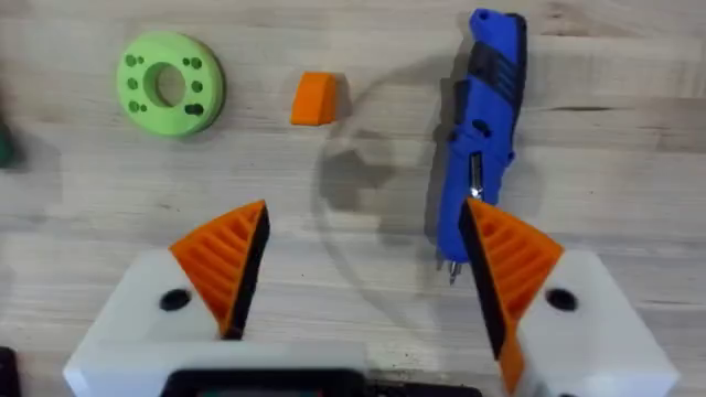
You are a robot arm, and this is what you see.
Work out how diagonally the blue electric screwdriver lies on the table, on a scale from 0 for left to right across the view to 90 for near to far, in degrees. ~84°
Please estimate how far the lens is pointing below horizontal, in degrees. ~77°
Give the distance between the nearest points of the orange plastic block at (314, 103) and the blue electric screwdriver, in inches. ~3.7 inches
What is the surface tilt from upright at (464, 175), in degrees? ~64°
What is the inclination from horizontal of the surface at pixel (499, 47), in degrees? ~8°
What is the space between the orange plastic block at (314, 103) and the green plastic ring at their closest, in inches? ~3.2 inches
